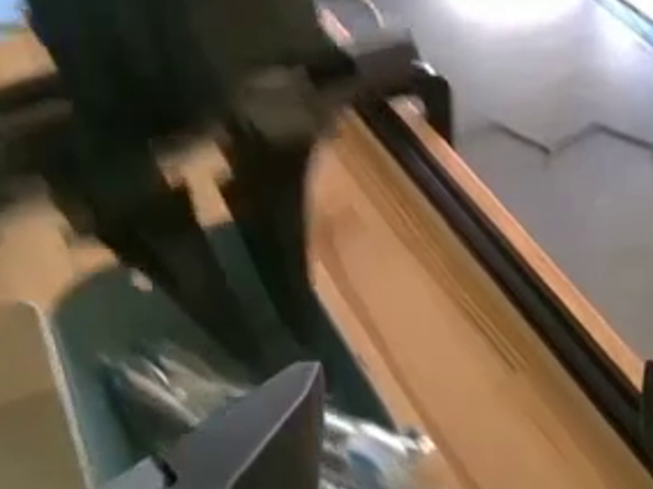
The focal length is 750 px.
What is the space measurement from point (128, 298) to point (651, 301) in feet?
4.249

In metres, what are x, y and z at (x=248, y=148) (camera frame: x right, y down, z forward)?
(-0.025, -0.032, 0.259)

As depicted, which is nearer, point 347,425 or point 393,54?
point 393,54

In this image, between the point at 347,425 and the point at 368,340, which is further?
the point at 368,340

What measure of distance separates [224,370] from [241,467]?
404mm

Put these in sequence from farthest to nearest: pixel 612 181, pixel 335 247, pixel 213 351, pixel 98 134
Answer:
pixel 612 181 → pixel 335 247 → pixel 213 351 → pixel 98 134

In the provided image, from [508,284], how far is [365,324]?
0.324 feet

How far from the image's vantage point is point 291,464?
0.086 metres

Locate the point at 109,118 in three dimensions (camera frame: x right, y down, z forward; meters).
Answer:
(-0.066, -0.039, 0.243)

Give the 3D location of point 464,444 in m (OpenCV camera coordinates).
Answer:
(0.081, 0.116, 0.426)

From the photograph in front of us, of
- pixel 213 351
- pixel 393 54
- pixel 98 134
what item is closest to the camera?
pixel 98 134

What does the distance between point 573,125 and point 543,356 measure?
1525 mm

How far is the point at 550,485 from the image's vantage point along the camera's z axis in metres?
0.403

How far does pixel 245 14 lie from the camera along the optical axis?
217mm

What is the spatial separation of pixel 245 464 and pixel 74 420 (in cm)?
32.7

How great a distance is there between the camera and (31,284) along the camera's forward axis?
54.4 cm

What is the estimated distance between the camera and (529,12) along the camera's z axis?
2.201 meters

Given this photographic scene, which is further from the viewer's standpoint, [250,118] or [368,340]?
[368,340]

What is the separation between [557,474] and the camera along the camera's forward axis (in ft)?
1.334

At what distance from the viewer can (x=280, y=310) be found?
281 millimetres

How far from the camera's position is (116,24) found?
0.761 feet

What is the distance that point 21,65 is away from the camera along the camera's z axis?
706 millimetres

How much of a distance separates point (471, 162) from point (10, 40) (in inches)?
49.04
